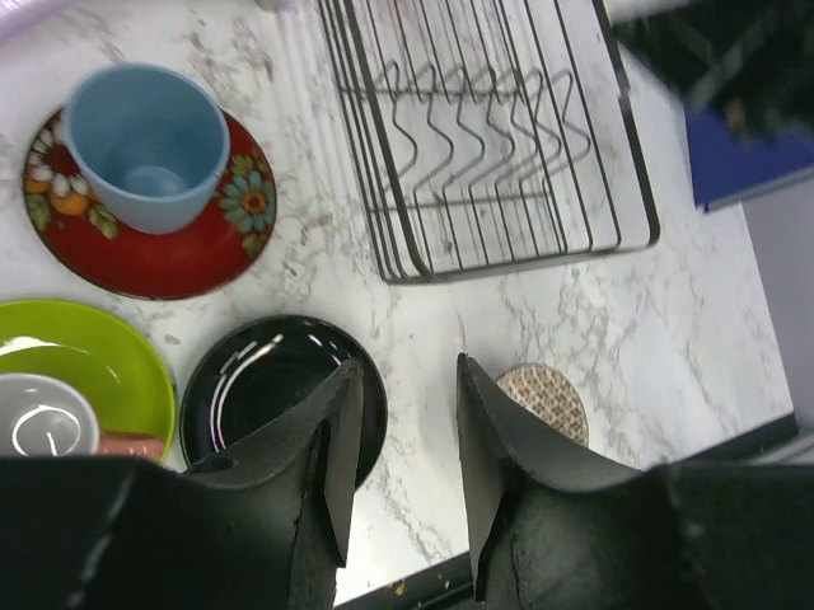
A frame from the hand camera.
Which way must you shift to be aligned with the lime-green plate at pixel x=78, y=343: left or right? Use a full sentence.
Aligning the TCP with the lime-green plate at pixel x=78, y=343 requires a shift to the left.
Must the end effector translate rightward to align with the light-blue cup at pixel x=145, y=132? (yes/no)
no
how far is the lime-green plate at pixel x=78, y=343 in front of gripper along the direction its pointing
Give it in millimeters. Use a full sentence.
The gripper's remaining advance to be level with the lime-green plate at pixel x=78, y=343 is 106 millimeters.
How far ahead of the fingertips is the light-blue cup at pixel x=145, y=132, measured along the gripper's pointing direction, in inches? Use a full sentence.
The forward offset of the light-blue cup at pixel x=145, y=132 from the gripper's fingertips along the tool axis is 8.3 inches.
